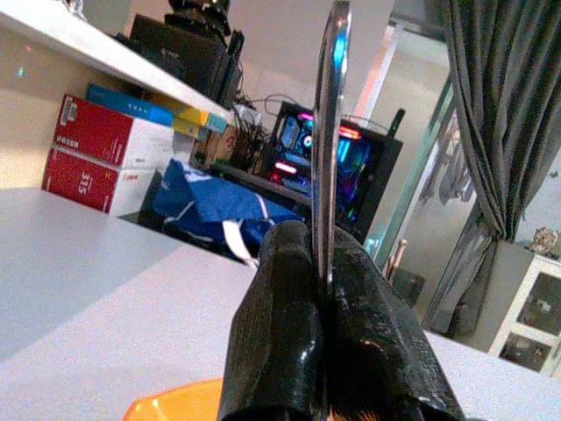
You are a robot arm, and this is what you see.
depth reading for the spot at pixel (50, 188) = 73.8 cm
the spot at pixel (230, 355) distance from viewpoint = 6.0 cm
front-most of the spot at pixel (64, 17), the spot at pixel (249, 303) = the spot at pixel (249, 303)
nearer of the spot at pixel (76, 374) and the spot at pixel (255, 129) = the spot at pixel (76, 374)
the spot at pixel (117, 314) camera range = 41.2 cm
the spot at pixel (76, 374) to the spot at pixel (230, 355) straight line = 32.2 cm
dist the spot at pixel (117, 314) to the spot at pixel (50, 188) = 46.7 cm
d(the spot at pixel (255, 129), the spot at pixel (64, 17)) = 94.6 cm
